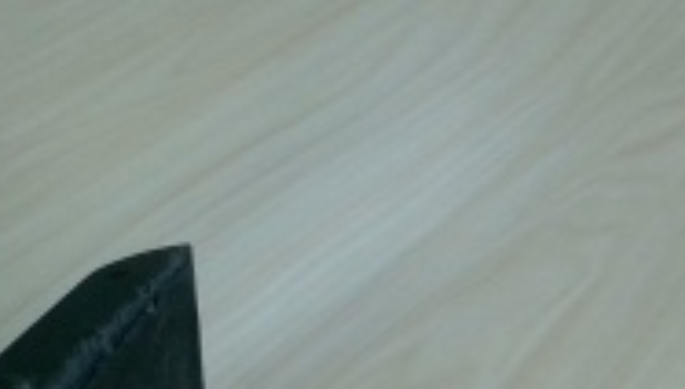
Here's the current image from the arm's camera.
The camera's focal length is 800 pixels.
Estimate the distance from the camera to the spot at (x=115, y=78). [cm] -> approximately 36cm
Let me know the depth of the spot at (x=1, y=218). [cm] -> approximately 32cm
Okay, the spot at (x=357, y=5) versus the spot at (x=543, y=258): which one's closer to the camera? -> the spot at (x=543, y=258)
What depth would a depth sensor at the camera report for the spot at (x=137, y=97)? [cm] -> approximately 36cm
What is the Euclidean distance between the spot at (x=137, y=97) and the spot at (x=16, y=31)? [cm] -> approximately 6cm
